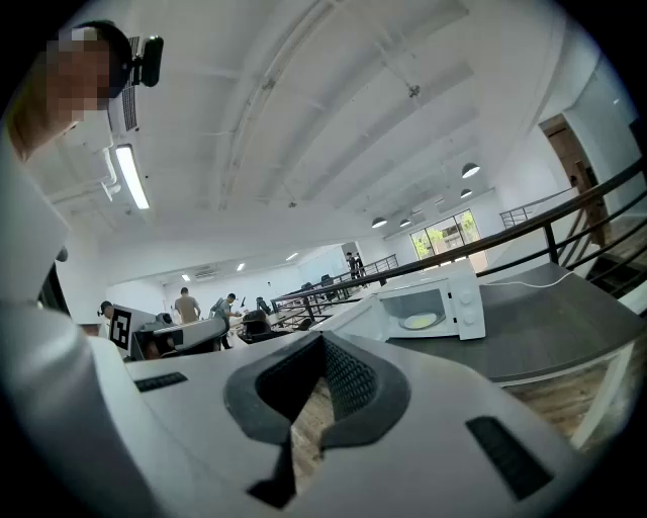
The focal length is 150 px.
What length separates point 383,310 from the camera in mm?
721

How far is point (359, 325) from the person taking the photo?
2.059 ft

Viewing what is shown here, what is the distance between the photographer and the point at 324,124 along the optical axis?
2.197m

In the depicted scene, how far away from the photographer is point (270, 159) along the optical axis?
9.147ft

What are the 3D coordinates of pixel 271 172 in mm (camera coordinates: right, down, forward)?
(-1169, -1970, 3166)

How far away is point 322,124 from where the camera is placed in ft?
7.237

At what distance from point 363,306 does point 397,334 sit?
26.0 centimetres

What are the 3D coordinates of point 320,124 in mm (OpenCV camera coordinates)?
(-22, -2374, 2225)

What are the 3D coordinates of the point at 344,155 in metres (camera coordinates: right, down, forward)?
(0.546, -2.549, 3.364)

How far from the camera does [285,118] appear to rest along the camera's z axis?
6.557ft

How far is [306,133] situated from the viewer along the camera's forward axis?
243.9 cm

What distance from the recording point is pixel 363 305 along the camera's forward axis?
66.1 cm

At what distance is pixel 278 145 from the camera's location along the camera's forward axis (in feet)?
8.221
